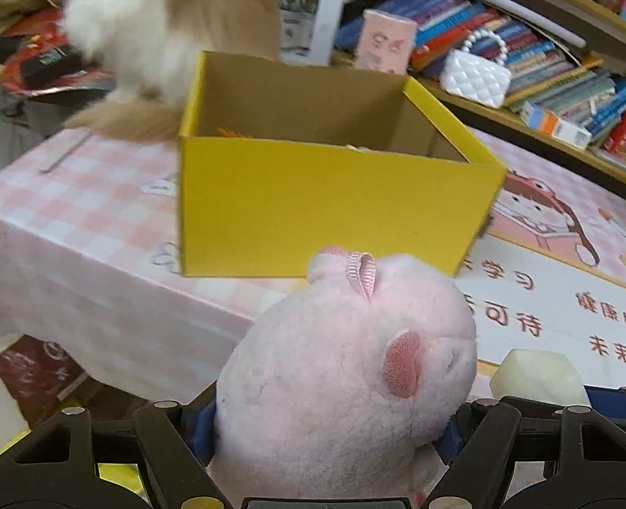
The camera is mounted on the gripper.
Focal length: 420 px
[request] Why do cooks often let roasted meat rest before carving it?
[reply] So it keeps more of its juices.
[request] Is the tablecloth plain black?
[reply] No, it's pink and white checked.
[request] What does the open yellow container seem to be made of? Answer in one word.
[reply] Cardboard
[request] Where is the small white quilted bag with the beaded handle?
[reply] It is on the shelf, in front of the row of books.
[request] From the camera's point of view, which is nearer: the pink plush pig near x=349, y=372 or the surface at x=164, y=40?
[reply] The pink plush pig near x=349, y=372
